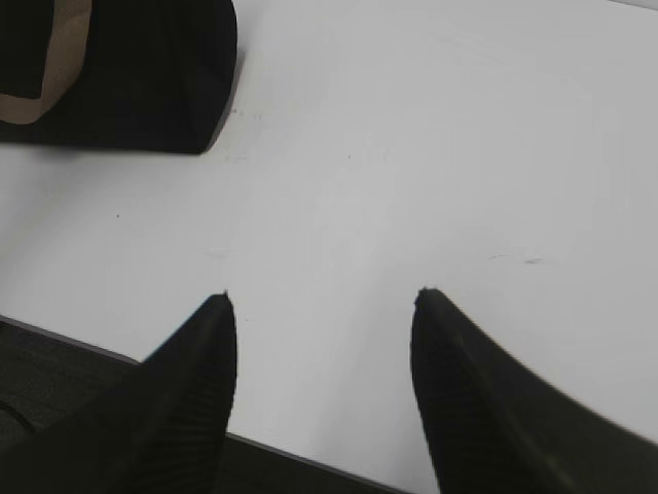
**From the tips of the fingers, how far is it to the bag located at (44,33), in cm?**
35.8 centimetres

